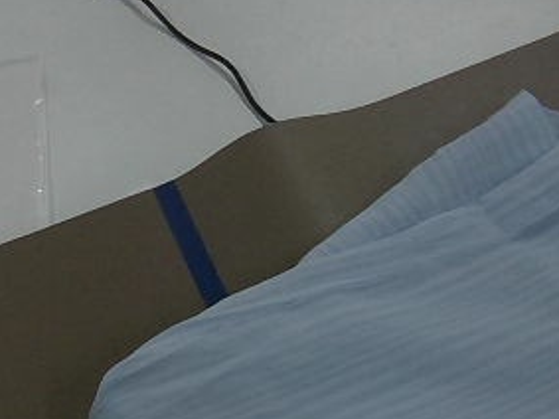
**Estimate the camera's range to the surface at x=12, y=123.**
About 0.575 m.

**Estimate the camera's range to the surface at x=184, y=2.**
About 0.634 m.

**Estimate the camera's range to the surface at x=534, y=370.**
About 0.330 m.

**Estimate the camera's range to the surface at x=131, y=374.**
About 0.307 m.

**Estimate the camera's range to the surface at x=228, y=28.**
About 0.615 m.

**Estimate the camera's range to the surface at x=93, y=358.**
About 0.353 m.

